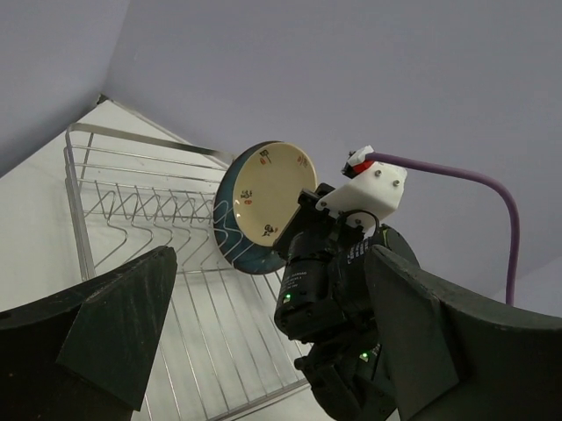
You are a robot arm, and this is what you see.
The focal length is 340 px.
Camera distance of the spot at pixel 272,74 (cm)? Around 68.5 cm.
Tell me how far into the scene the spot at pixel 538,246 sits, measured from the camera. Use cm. Somewhere near 91.0 cm.
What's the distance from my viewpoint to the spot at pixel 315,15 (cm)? 61.3 cm, roughly.
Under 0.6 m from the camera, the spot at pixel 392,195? yes
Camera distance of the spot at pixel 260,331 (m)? Roughly 0.528 m.
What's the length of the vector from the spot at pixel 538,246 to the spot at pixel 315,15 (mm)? roughly 824 mm
